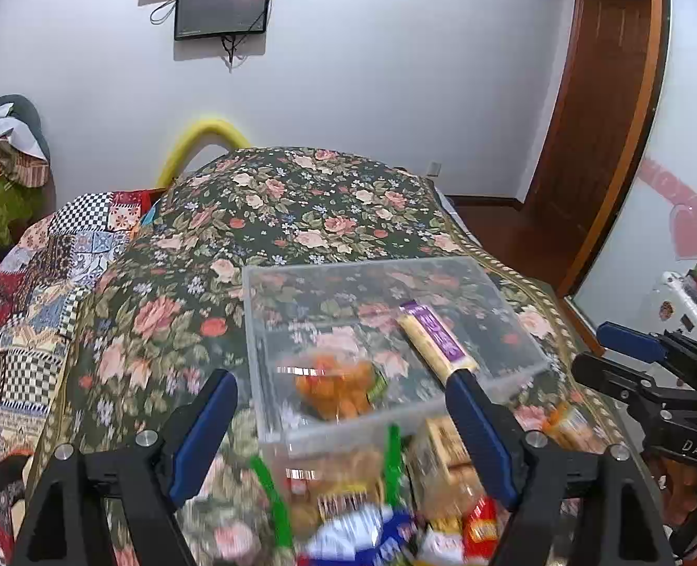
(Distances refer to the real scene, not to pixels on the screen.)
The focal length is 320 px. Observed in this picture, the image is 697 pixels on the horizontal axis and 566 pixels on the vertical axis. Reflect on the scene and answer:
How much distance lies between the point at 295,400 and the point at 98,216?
2.882 ft

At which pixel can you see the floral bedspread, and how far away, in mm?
(290, 202), 604 mm

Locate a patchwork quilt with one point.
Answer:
(29, 291)

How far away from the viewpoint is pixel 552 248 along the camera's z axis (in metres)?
1.843

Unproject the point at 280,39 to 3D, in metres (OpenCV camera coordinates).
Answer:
(-0.291, -1.072, 1.088)

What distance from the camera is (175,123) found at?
1176 millimetres

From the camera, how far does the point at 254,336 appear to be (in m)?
0.224

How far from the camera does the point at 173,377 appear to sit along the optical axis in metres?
0.255

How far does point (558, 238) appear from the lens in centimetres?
182.1

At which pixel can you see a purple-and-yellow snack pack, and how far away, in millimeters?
(433, 335), 316 millimeters

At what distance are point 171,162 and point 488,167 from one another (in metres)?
1.913

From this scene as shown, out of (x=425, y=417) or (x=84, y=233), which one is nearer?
(x=425, y=417)

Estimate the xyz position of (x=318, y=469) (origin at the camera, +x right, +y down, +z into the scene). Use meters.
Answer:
(-0.019, 0.121, 0.182)

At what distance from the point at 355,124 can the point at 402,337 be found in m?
1.441

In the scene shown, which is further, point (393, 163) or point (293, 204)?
point (393, 163)

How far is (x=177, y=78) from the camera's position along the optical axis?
1041 mm

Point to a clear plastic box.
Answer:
[259,317]

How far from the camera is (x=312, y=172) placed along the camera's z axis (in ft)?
2.284

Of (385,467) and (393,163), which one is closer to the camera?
(385,467)

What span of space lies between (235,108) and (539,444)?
1.551 metres

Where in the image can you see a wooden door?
(598, 108)

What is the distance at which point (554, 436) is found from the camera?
249 millimetres

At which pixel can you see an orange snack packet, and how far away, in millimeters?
(337,384), 239 millimeters
